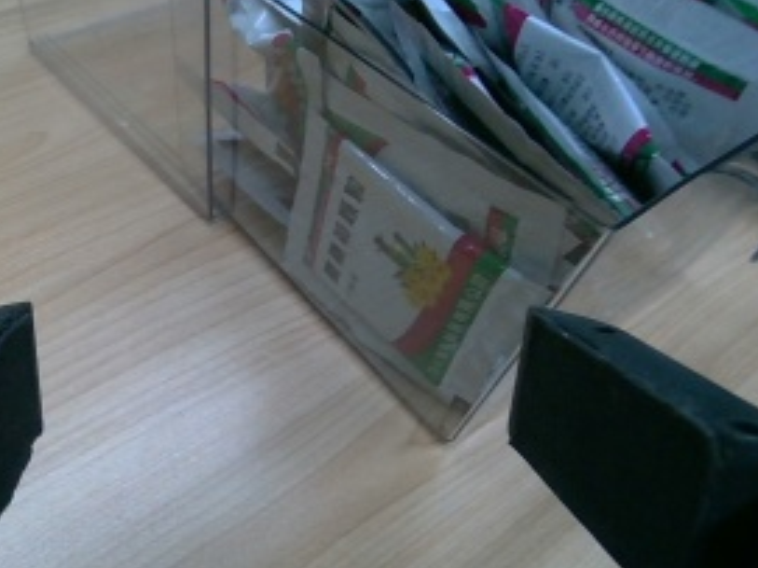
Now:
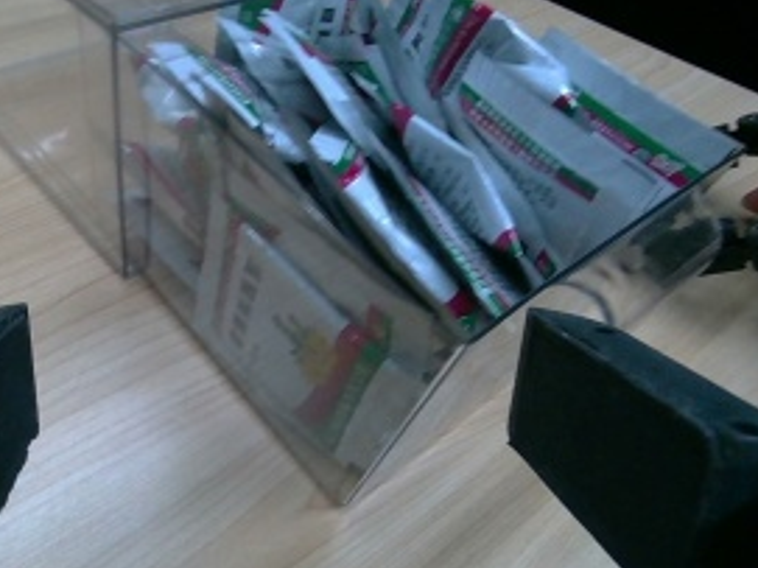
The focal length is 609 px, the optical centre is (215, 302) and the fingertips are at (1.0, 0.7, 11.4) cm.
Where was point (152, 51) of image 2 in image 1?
out of view
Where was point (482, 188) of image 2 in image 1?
[611, 87]
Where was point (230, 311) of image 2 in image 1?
[326, 241]
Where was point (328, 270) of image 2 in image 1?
[442, 176]
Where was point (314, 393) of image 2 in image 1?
[420, 317]
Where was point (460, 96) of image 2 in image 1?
[574, 3]
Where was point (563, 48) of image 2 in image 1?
out of view
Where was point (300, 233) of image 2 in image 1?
[411, 139]
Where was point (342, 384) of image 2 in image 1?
[454, 303]
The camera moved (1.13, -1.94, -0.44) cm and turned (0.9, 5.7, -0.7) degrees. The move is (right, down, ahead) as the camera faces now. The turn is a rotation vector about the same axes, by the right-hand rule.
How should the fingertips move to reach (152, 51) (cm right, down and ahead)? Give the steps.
Same point in image 1: out of view, so can't triangulate
Depth: about 21.3 cm
Right of the camera = (x - centre x) * depth / focal length = (152 - 215) * 21.3 / 609 = -2.2 cm
Down from the camera = (y - centre y) * depth / focal length = (51 - 302) * 21.3 / 609 = -8.8 cm
From the fingertips = (right, down, depth) - fingertips = (-2.2, -8.8, 21.3) - (1.0, 0.7, 11.4) = (-3.2, -9.5, 9.9) cm
Is that point where the fingertips would close? no
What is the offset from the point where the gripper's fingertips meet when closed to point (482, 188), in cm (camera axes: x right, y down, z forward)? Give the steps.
Same point in image 1: (611, 87)
Lens distortion: small
Corrected for the turn = (611, 87) rotated by (-0.9, -5.7, 0.7) degrees = (530, 114)
Shift in y = 114 - 188 = -74 px
Pixels from centre = 114 - 302 = -188 px
Depth = (focal length * move down - pixels from centre * move ahead) / shift = (609 * (-1.94) - (-188) * (-0.44)) / (-74) = (-1181.46 - 82.72) / (-74) = -1264.18 / (-74) = 17.1 cm
Right of the camera = (x - centre x) * depth / focal length = (482 - 215) * 17.1 / 609 = 7.5 cm
Down from the camera = (y - centre y) * depth / focal length = (188 - 302) * 17.1 / 609 = -3.2 cm
From the fingertips = (right, down, depth) - fingertips = (7.5, -3.2, 17.1) - (1.0, 0.7, 11.4) = (6.5, -3.9, 5.7) cm
Is that point where the fingertips would close? no
